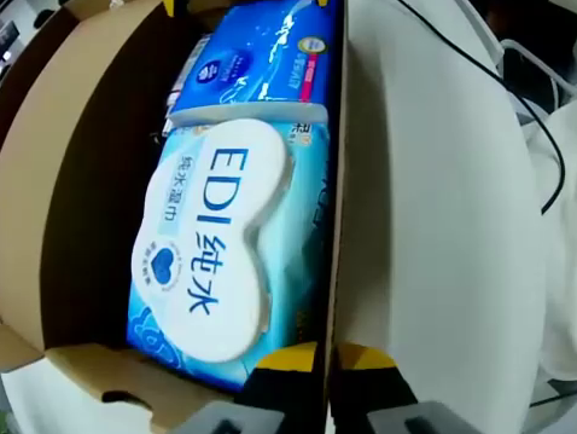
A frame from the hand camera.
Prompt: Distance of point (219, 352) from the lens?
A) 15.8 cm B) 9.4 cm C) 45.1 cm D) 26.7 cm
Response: B

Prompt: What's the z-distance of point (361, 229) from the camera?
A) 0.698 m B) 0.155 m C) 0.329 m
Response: B

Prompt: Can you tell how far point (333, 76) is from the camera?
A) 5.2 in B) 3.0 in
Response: A

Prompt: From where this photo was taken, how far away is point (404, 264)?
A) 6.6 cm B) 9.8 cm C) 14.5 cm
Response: C

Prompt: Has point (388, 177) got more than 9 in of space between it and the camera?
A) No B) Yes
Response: A

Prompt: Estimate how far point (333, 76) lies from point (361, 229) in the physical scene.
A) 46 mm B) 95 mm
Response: B

